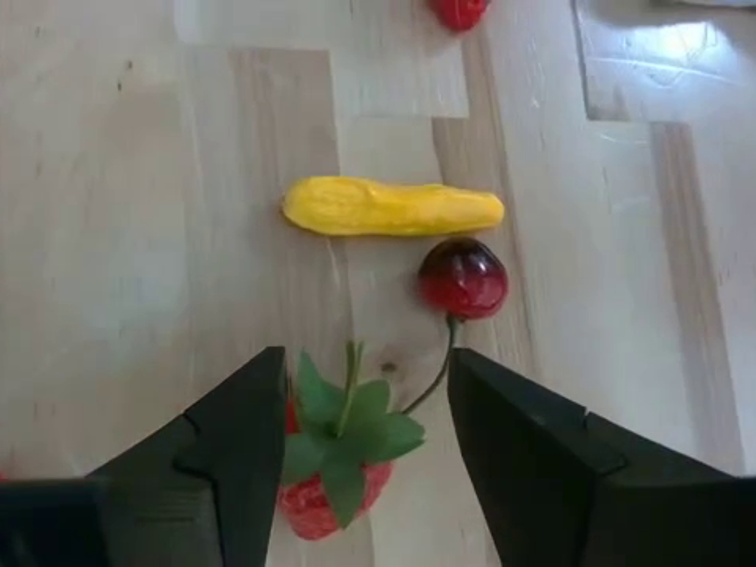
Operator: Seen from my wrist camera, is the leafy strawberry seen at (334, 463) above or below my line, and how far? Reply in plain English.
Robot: Move 2.1 cm down.
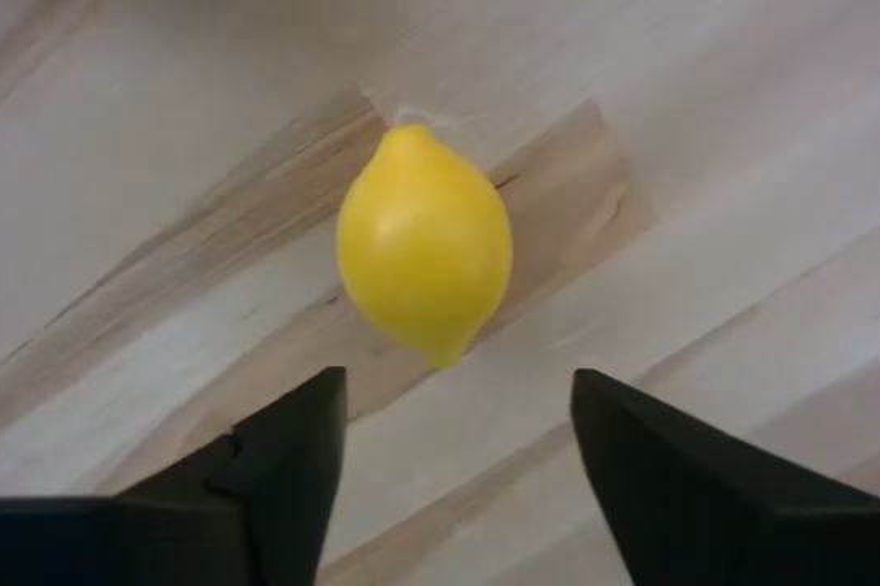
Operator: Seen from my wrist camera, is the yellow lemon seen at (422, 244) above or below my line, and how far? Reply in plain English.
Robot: Move 2.2 cm up.
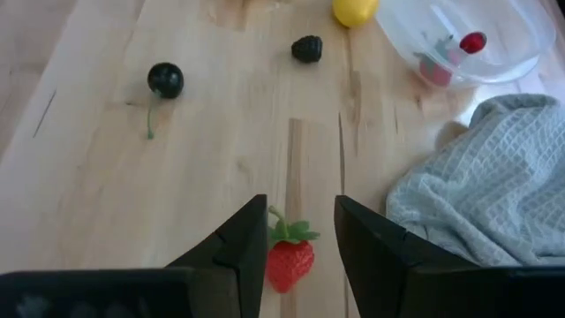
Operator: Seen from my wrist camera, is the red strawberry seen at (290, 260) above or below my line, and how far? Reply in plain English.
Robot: Move 5.6 cm down.
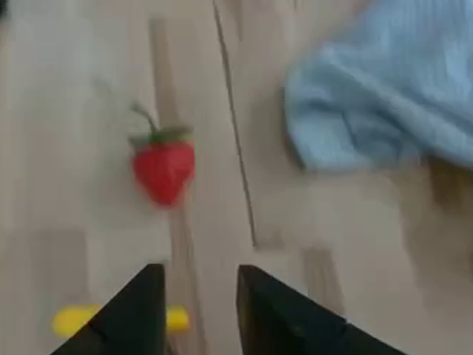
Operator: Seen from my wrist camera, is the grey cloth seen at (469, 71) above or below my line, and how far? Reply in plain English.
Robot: Move 3.5 cm up.
